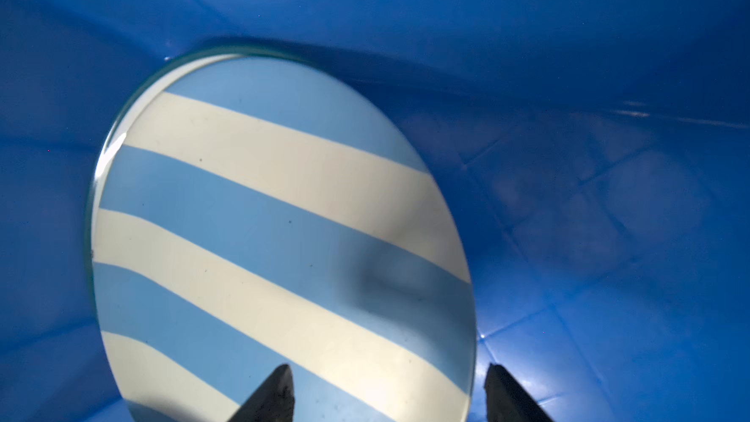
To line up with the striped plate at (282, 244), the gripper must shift left.
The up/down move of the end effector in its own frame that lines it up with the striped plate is 2 cm up.
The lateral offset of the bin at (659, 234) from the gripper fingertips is 11 cm right.
